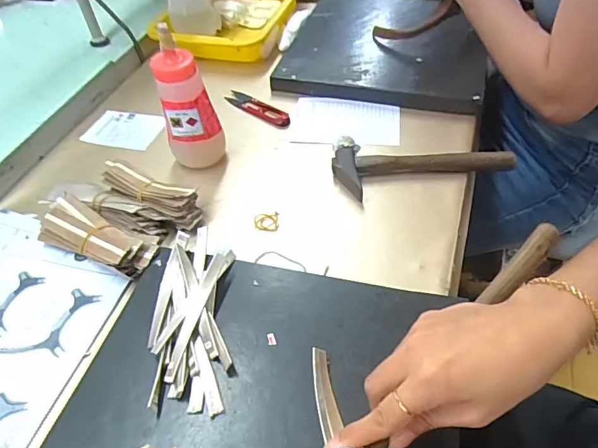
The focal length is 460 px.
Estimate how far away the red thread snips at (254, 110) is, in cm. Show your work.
Opposite edges: (225, 96), (289, 125)
Real span parallel to the image plane ≈ 9.7 cm
Span in the image = √((289 − 225)² + (125 − 96)²) = 70 px
Depth = focal length × real span / span in the image = 460 × 9.7 / 70 = 63.7 cm
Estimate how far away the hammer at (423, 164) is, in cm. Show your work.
Opposite edges: (334, 148), (515, 164)
Real span parallel to the image plane ≈ 21.3 cm
Span in the image = √((515 − 334)² + (164 − 148)²) = 182 px
Depth = focal length × real span / span in the image = 460 × 21.3 / 182 = 53.8 cm
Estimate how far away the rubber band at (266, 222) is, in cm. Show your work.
Opposite edges: (254, 222), (279, 222)
Real span parallel to the image plane ≈ 2.8 cm
Span in the image = 279 − 254 = 25 px
Depth = focal length × real span / span in the image = 460 × 2.8 / 25 = 51.5 cm
